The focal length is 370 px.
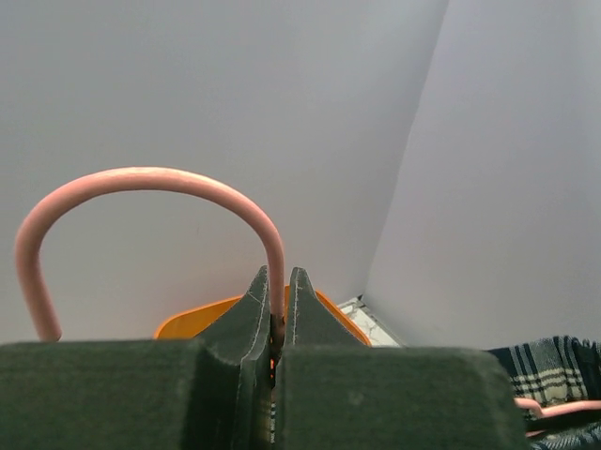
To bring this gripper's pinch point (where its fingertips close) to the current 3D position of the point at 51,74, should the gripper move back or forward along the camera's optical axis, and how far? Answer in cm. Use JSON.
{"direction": "forward", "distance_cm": 31.8}

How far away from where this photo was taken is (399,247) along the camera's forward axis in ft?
3.289

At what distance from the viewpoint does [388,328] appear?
107.2 cm

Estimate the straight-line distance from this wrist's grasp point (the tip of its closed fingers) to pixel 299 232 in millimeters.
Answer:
718

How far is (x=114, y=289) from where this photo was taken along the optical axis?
0.669 metres

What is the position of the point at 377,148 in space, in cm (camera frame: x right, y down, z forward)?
(17.9, -19.4, 87.7)

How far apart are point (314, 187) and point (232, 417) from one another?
779 mm

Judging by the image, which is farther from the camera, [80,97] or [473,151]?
[473,151]

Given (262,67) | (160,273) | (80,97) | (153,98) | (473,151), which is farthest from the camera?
(473,151)

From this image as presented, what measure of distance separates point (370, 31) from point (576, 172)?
0.454 m

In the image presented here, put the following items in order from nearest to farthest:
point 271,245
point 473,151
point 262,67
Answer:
point 271,245, point 262,67, point 473,151

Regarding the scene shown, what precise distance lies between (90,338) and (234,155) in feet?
1.451

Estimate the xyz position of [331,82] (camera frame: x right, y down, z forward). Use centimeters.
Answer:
(5.4, -28.7, 71.2)

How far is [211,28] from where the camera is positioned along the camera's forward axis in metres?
0.543

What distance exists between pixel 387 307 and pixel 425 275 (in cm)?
18.6

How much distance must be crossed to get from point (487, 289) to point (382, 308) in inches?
13.92

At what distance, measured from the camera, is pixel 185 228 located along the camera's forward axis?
2.270ft

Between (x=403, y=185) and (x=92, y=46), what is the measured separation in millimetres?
736

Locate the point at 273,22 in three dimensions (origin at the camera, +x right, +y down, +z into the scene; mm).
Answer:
(-47, -336, 590)

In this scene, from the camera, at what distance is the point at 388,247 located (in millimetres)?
1040

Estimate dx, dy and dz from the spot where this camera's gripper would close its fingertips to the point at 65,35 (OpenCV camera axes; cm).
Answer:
(-29.1, -26.2, 30.5)

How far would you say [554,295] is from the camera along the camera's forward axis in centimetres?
69.2

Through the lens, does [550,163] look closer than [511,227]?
Yes

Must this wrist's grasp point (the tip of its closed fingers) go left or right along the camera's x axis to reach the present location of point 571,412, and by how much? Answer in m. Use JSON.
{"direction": "right", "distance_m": 0.171}

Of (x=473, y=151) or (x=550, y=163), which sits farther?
(x=473, y=151)

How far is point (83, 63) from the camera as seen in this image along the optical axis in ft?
1.571

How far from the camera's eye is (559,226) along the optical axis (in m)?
0.668
